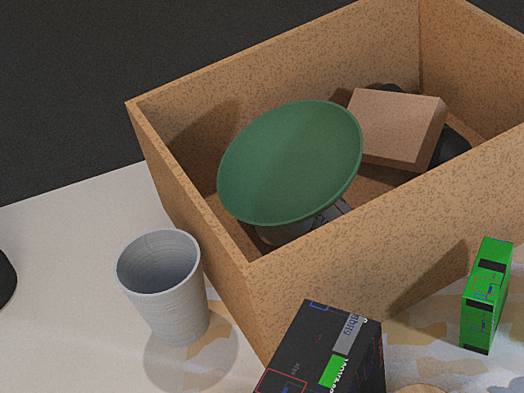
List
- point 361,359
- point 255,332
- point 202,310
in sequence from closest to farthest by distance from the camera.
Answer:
point 361,359 → point 255,332 → point 202,310

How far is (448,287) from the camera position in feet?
2.482

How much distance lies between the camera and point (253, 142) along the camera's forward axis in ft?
2.519

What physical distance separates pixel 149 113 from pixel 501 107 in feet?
1.346

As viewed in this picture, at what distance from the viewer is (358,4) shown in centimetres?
86.1

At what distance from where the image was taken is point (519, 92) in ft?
2.624

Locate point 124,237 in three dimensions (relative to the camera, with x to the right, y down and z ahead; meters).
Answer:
(-0.171, 0.050, 0.888)

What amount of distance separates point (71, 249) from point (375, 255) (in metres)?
0.409

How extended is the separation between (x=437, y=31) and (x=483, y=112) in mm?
116

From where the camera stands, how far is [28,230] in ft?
3.035

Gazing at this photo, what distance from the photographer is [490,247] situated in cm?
68.0

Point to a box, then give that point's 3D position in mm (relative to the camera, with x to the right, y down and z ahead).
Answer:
(485,295), at (201, 89, 643)

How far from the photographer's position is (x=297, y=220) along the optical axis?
26.02 inches

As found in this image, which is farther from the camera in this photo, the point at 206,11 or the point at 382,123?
the point at 206,11

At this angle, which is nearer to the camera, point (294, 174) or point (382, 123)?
point (294, 174)

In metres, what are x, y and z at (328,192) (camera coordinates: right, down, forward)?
(0.066, -0.004, 0.707)

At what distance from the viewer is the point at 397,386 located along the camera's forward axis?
0.686 metres

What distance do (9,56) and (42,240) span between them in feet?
7.110
